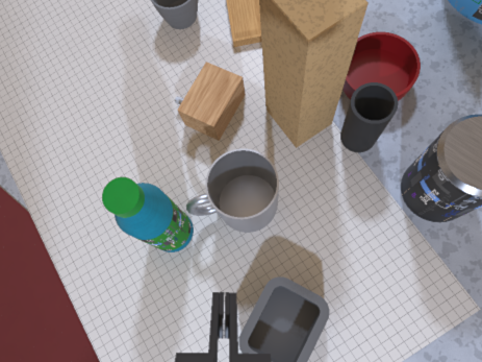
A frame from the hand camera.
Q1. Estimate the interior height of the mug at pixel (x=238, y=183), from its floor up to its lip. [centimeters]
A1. roughly 7 centimeters

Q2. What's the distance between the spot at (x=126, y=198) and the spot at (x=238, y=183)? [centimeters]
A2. roughly 18 centimeters

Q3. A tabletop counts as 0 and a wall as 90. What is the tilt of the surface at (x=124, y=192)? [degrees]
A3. roughly 0°

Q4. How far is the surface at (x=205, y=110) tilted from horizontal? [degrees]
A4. roughly 0°

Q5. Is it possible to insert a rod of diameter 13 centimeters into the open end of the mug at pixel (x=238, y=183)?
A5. no

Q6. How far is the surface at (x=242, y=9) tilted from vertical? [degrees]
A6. roughly 90°

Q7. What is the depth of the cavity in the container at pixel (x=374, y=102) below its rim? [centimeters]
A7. roughly 8 centimeters

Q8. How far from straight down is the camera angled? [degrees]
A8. roughly 19°

